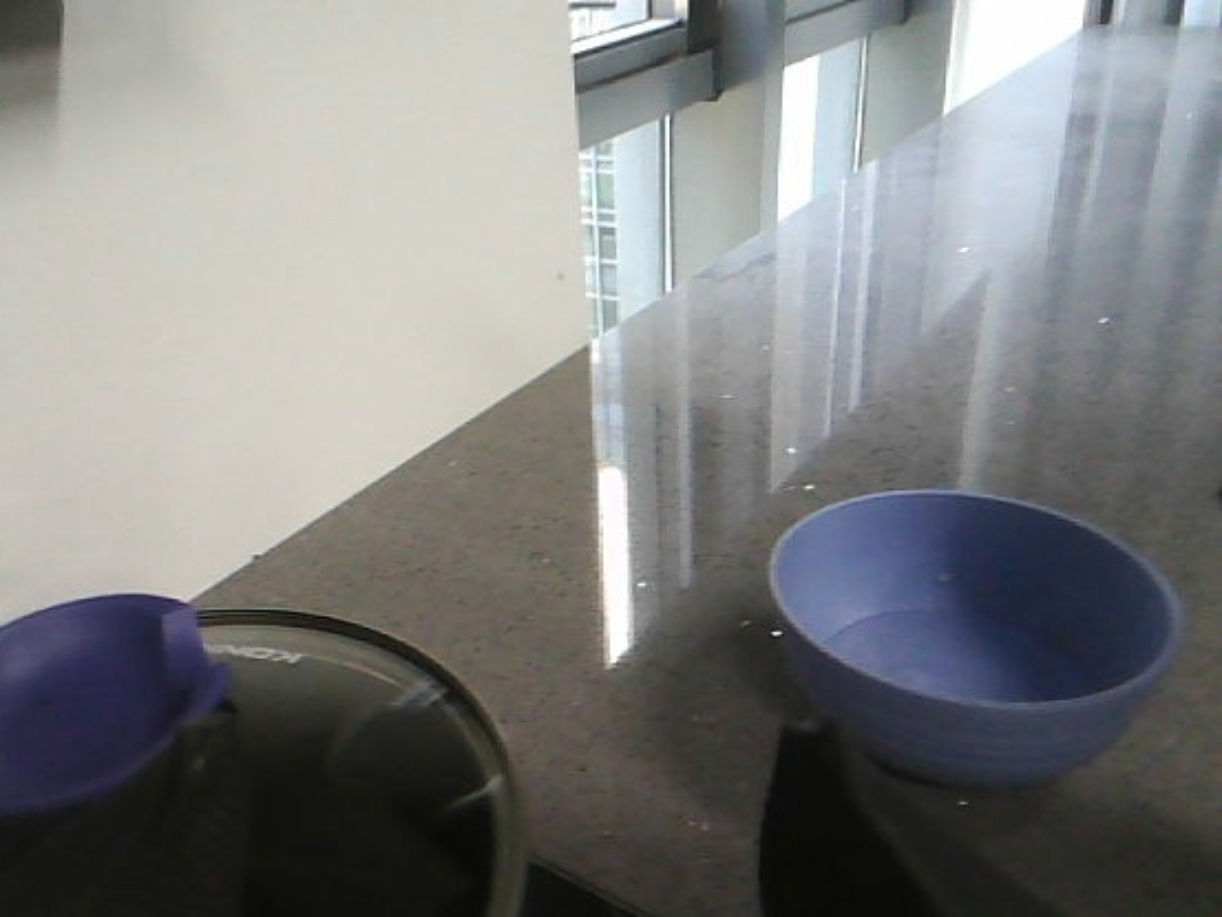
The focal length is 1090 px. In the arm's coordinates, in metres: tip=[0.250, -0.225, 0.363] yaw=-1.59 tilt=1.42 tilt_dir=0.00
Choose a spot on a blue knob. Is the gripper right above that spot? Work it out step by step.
Blue knob: at (62, 699)
Where the gripper would land: below the picture
Offset right in the picture ~ -0.101 m
Offset up in the picture ~ 0.098 m
Picture right, in the arm's axes = (cos(yaw), sin(yaw)) = (cos(-1.59), sin(-1.59)) = (-0.019, -1.000)
Picture up, in the arm's axes = (-sin(yaw), cos(yaw)) = (1.000, -0.019)
Move = offset right * picture right + offset up * picture up = -0.101 * (-0.019, -1.000) + 0.098 * (1.000, -0.019) = (0.100, 0.099) m
Target = tip + move = (0.250, -0.225) + (0.100, 0.099) = (0.350, -0.126) m
Distance to move = sqrt(0.100**2 + 0.099**2) = 0.141 m
Lined up (within 0.02 m)? 0.141 >= 0.02, so no
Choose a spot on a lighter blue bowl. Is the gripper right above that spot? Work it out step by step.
Lighter blue bowl: at (977, 633)
Where the gripper would land: below the picture
Offset right in the picture ~ 0.192 m
Offset up in the picture ~ 0.310 m
Picture right, in the arm's axes = (cos(yaw), sin(yaw)) = (cos(-1.59), sin(-1.59)) = (-0.019, -1.000)
Picture up, in the arm's axes = (-sin(yaw), cos(yaw)) = (1.000, -0.019)
Move = offset right * picture right + offset up * picture up = 0.192 * (-0.019, -1.000) + 0.310 * (1.000, -0.019) = (0.306, -0.198) m
Target = tip + move = (0.250, -0.225) + (0.306, -0.198) = (0.556, -0.423) m
Distance to move = sqrt(0.306**2 + (-0.198)**2) = 0.364 m
Lined up (within 0.02 m)? 0.364 >= 0.02, so no
